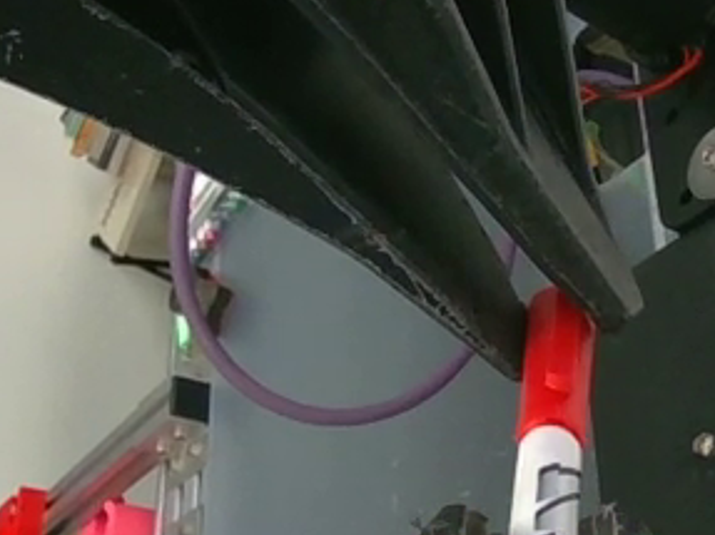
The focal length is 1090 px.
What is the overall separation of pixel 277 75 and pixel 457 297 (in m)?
0.04

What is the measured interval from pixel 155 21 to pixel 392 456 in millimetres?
412

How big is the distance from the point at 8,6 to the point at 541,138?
0.08 metres

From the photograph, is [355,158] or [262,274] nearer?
[355,158]

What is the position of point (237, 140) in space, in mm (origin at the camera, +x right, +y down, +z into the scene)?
(-17, -18, 169)

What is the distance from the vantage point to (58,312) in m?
2.56

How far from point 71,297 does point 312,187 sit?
2506 millimetres

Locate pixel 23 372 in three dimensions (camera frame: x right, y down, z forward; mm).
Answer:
(-698, 232, 2461)

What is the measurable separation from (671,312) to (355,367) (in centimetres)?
24.4

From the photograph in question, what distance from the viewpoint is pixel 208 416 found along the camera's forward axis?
2.529 ft

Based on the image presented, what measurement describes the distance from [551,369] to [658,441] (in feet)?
0.77

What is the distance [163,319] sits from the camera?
265.9 cm

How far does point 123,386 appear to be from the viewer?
2.54 metres

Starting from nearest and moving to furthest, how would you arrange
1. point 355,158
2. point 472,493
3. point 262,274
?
point 355,158 → point 472,493 → point 262,274

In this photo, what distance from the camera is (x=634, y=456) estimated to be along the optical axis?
0.39 m

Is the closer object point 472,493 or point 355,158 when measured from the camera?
point 355,158

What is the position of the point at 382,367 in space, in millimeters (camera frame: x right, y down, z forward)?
(15, 54, 584)

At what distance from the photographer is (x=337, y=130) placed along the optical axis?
0.17m

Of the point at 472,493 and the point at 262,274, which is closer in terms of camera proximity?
the point at 472,493

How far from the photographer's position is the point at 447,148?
165 mm

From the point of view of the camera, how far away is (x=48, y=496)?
95.6 cm

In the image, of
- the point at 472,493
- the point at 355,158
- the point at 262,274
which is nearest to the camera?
the point at 355,158

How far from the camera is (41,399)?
2446 millimetres
